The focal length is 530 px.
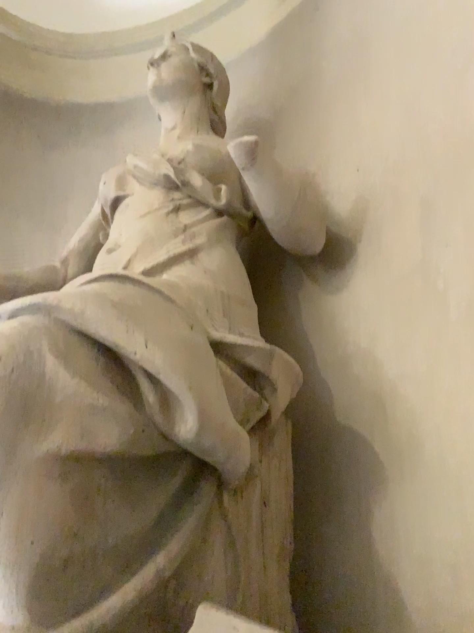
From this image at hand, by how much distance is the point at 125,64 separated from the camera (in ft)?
12.3

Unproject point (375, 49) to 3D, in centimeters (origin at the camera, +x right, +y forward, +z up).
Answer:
(59, 228, 115)

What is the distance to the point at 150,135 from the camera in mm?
3508

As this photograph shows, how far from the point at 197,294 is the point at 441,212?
2.73 ft

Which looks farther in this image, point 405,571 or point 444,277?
point 444,277

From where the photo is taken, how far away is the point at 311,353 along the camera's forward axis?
2072 mm

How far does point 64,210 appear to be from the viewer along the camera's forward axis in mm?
3273

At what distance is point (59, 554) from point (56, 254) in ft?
7.66

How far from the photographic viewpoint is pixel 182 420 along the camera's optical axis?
1.13 m

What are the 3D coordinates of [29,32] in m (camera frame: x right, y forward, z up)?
(-1.52, 3.86, 2.06)

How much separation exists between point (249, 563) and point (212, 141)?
5.12ft

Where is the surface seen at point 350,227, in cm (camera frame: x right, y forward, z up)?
(45, 213, 35)

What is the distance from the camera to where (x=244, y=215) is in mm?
2146

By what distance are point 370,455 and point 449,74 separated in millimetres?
1297

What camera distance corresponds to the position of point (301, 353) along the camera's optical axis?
6.95 feet

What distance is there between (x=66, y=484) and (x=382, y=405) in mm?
1064

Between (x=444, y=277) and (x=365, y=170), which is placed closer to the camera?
(x=444, y=277)

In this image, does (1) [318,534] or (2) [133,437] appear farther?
(1) [318,534]

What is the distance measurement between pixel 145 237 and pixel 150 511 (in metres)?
0.97

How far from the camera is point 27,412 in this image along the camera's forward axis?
39.8 inches

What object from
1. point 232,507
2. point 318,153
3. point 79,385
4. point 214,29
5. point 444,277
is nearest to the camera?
point 79,385

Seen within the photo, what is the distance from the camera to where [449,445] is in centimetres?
146

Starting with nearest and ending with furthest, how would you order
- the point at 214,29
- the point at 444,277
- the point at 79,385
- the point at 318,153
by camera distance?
the point at 79,385
the point at 444,277
the point at 318,153
the point at 214,29
